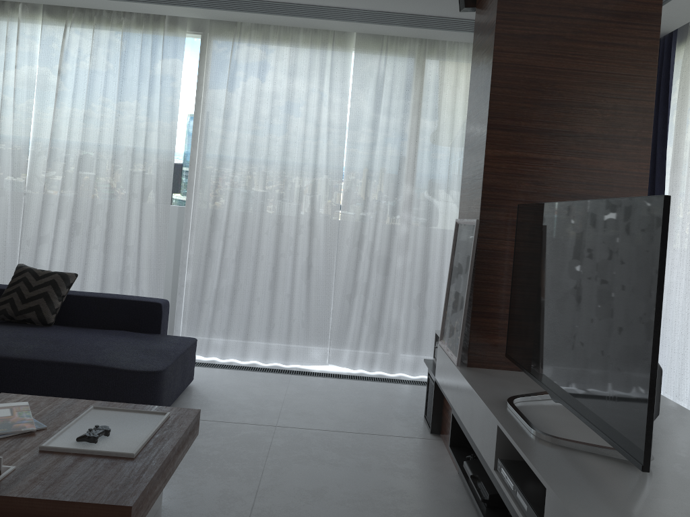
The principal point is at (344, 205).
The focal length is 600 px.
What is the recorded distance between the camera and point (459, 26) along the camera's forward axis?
163 inches

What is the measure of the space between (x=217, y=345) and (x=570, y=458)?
3.20 m

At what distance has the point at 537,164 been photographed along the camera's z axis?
9.31 feet

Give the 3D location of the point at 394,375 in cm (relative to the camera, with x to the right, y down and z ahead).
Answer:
(37, 128, 448)

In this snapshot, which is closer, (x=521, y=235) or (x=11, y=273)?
(x=521, y=235)

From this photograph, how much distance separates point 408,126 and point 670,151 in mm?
1793

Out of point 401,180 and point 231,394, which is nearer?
point 231,394

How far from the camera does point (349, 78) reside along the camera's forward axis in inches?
179

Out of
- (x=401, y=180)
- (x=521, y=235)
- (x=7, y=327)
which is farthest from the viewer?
(x=401, y=180)

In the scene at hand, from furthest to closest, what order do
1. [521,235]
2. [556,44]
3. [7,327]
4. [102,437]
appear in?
[7,327] → [556,44] → [521,235] → [102,437]

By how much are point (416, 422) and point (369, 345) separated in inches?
42.1

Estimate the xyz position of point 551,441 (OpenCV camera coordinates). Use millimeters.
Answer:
(657, 751, 1894)

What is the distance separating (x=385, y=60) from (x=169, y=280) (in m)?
2.38

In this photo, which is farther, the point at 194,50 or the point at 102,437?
the point at 194,50

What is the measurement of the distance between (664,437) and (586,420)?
1.43ft

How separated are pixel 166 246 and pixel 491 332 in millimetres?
2693

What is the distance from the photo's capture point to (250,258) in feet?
14.8

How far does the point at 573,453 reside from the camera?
1820mm

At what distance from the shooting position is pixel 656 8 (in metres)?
2.86

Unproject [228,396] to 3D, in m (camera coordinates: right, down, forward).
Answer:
(-0.71, 1.17, 3.65)

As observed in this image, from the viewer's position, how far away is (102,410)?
7.44 ft

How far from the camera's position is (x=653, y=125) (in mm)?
4000

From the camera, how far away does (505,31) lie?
9.35 ft
